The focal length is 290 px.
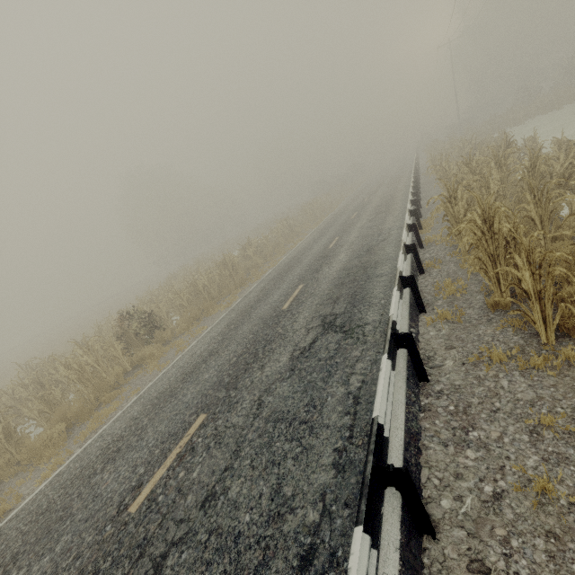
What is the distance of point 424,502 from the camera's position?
2885 mm

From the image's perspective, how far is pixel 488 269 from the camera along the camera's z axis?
497cm

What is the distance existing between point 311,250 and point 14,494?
13.3m

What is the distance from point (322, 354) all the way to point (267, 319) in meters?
3.32

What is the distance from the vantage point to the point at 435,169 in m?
12.7

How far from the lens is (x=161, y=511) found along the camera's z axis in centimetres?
392

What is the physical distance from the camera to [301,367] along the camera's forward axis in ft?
18.5

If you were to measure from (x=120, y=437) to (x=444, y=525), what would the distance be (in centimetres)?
639

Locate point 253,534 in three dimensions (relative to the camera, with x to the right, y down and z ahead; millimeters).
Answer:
(-369, 2699, 3146)

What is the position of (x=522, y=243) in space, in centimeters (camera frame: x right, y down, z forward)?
(296, -55, 362)

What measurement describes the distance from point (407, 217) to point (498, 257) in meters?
5.51

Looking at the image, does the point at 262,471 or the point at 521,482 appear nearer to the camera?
the point at 521,482

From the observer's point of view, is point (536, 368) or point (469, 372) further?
point (469, 372)

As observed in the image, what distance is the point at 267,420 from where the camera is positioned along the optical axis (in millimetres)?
4664

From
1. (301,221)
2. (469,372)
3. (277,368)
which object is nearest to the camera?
(469,372)

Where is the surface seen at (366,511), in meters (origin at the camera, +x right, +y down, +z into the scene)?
(0.62, 1.76, 2.25)

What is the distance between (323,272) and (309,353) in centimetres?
506

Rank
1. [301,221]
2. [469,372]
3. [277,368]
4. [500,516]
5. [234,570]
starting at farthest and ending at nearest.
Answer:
[301,221] > [277,368] > [469,372] > [234,570] > [500,516]

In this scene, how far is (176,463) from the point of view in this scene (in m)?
4.66

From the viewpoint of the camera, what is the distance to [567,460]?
8.96 ft

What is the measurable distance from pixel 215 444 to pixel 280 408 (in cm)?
120

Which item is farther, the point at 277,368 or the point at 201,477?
the point at 277,368
